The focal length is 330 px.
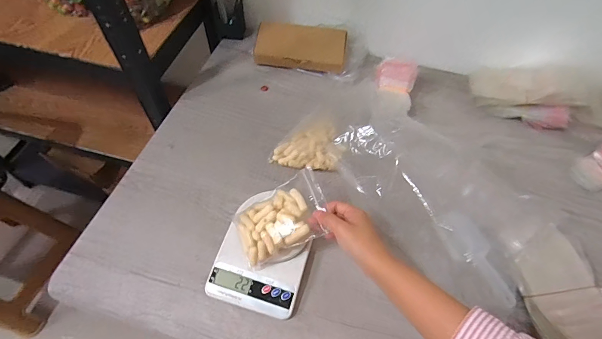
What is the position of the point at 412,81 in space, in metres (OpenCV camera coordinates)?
(0.229, -0.179, 0.668)

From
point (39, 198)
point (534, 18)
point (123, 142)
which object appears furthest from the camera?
point (39, 198)

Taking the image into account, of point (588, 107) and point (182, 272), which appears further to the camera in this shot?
point (588, 107)

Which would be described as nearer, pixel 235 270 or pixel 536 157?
pixel 235 270

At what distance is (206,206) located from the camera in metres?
0.545

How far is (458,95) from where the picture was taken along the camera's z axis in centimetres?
70.2

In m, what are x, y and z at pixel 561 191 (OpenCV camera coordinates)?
(0.467, 0.040, 0.584)

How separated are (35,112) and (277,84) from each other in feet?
2.779

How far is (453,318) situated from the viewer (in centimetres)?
33.3

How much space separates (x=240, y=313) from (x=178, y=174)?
0.262 metres

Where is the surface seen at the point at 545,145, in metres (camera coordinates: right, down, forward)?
(0.488, -0.048, 0.649)

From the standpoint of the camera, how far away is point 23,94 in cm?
109.1

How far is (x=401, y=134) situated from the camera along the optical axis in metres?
0.557

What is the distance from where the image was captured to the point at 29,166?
134.3 centimetres

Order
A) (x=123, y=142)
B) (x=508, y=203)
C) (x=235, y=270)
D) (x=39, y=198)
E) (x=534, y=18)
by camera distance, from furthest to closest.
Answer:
(x=39, y=198), (x=123, y=142), (x=534, y=18), (x=508, y=203), (x=235, y=270)

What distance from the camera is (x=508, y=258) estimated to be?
49.5 centimetres

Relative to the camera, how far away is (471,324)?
1.053 ft

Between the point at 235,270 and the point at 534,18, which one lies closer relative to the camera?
the point at 235,270

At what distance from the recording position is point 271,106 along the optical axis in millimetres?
686

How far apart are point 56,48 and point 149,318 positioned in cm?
53.9

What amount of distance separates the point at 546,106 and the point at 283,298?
61.6cm

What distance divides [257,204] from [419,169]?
0.915ft

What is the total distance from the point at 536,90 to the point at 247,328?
27.88 inches
